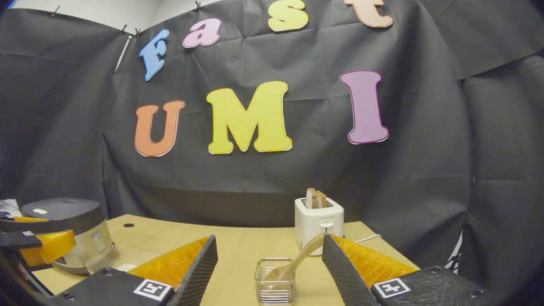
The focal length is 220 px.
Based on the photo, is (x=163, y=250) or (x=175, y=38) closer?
(x=163, y=250)

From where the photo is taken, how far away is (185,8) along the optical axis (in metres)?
1.183

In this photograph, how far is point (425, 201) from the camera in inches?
26.76

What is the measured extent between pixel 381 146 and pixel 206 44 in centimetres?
100.1

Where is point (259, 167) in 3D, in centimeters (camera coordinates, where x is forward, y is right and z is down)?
(84.4, -4.7, 6.4)

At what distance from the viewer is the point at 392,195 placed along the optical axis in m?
0.735

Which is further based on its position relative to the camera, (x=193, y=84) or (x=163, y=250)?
(x=193, y=84)

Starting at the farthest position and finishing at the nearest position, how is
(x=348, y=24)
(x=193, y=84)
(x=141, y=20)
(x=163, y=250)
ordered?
(x=141, y=20) > (x=193, y=84) > (x=348, y=24) > (x=163, y=250)

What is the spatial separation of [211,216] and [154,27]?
1.446m

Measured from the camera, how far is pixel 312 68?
0.816m

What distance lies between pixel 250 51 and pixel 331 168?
684 millimetres

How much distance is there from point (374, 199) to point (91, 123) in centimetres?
152.1

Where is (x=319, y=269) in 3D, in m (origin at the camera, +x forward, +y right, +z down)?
(0.479, 0.128, 0.342)

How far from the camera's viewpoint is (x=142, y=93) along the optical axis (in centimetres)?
103.8

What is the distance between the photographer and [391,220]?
2.392ft

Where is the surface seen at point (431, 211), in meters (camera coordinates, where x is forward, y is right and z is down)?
(0.664, 0.651, 0.258)

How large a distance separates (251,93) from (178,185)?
0.567 metres

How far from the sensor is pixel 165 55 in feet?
3.364

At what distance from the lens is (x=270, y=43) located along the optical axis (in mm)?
872

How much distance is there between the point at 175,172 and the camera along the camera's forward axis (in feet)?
3.029

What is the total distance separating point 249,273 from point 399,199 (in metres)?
0.630

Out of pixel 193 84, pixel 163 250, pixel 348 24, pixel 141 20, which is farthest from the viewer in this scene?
pixel 141 20

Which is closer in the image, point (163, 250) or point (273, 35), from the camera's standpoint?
point (163, 250)
